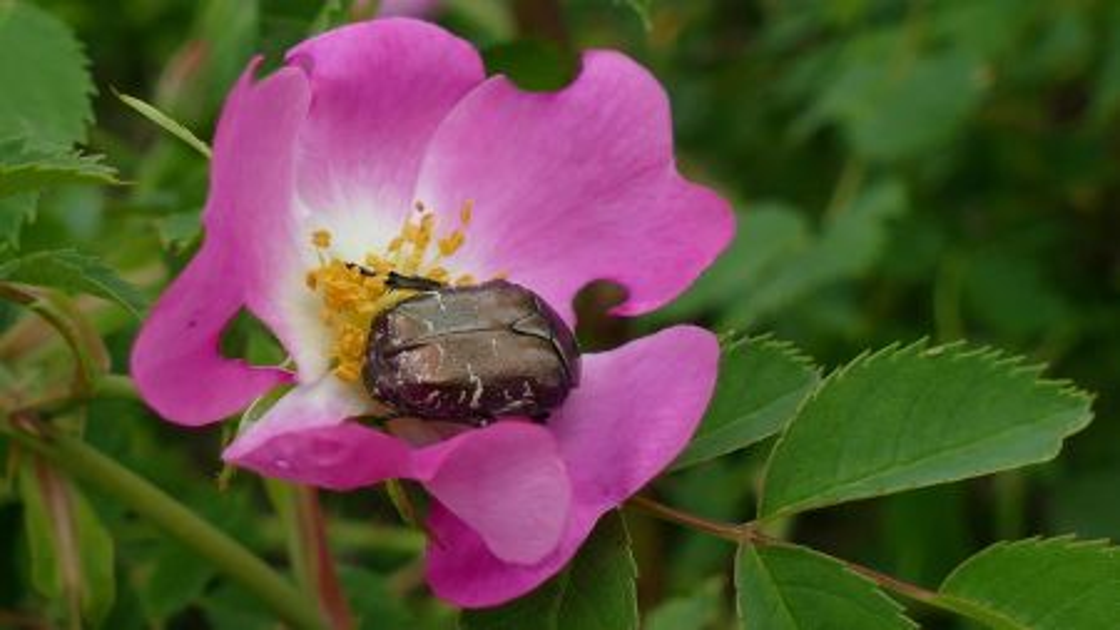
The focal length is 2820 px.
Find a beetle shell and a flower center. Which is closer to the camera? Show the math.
Beetle shell: at (471, 354), depth ≈ 20.2 cm
Flower center: at (372, 277), depth ≈ 22.6 cm
Depths: 20.2 < 22.6
Closer to the camera: beetle shell
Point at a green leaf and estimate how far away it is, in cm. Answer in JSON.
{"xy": [917, 427], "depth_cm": 21.4}
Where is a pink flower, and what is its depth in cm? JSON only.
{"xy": [466, 220], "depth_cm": 22.7}
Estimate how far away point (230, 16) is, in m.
0.29
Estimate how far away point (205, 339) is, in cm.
20.0
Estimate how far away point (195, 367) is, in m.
0.20
